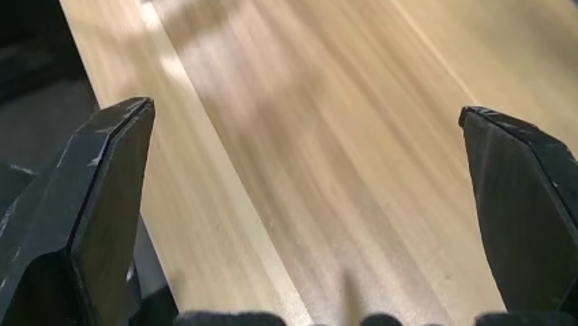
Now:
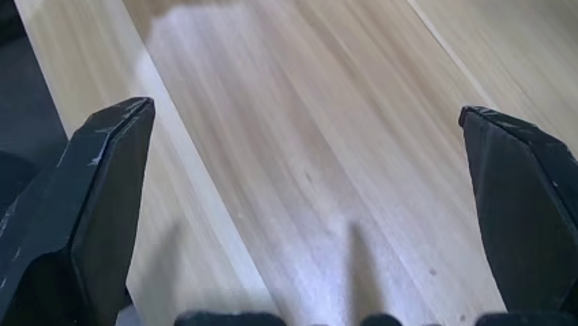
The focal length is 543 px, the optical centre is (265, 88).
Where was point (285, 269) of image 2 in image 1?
[313, 272]
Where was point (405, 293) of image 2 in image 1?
[421, 297]
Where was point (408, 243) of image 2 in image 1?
[425, 251]
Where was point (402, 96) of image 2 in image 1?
[418, 121]
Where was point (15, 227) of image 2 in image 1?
on the gripper
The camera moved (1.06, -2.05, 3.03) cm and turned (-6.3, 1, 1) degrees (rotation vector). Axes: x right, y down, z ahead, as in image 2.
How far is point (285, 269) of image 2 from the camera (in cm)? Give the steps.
Match in image 1: (313, 272)
Lens distortion: small
With the camera's turn undone = (313, 272) rotated by (6.3, -1, -1) degrees = (305, 207)
Disparity in y = 207 - 269 = -62 px
Pixels from centre = 207 - 88 = 119 px
Depth = (focal length · move down - pixels from centre · move ahead) / disparity = (543 · (-2.05) - 119 · 3.03) / (-62) = (-1113.15 - 360.57) / (-62) = -1473.72 / (-62) = 23.8 cm
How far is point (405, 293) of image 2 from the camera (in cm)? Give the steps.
Match in image 1: (421, 297)
Lens distortion: small
With the camera's turn undone = (421, 297) rotated by (6.3, -1, -1) degrees = (409, 228)
Disparity in y = 228 - 293 = -65 px
Pixels from centre = 228 - 88 = 140 px
Depth = (focal length · move down - pixels from centre · move ahead) / disparity = (543 · (-2.05) - 140 · 3.03) / (-65) = (-1113.15 - 424.2) / (-65) = -1537.35 / (-65) = 23.7 cm
